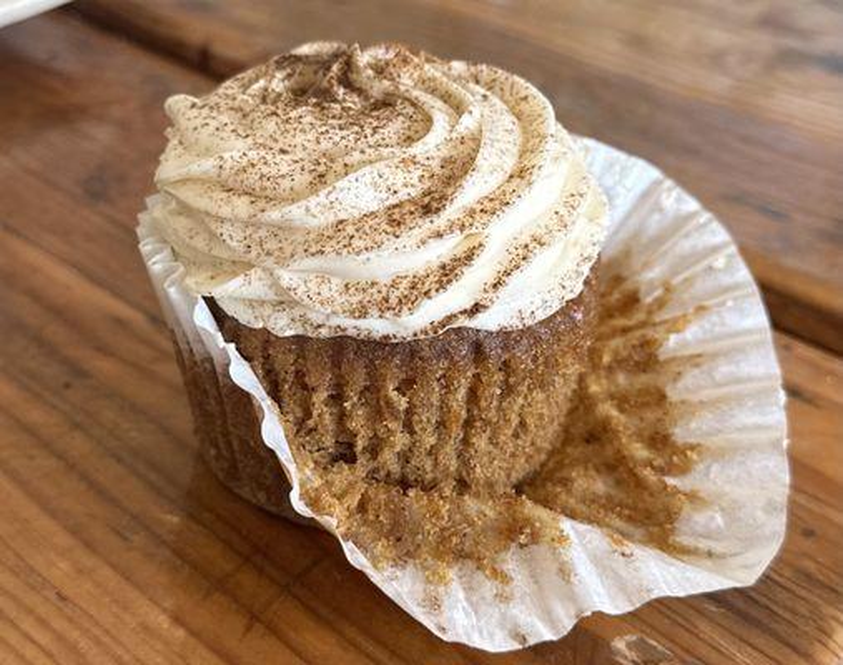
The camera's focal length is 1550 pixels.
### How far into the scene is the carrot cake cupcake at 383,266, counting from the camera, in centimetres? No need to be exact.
23 centimetres

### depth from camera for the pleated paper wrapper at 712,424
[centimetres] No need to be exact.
26 centimetres

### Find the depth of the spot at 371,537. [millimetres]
238 millimetres

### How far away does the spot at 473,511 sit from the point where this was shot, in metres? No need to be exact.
0.25 metres

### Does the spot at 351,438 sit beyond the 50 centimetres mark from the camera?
no

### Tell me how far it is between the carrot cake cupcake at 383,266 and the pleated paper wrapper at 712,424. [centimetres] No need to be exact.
7 centimetres

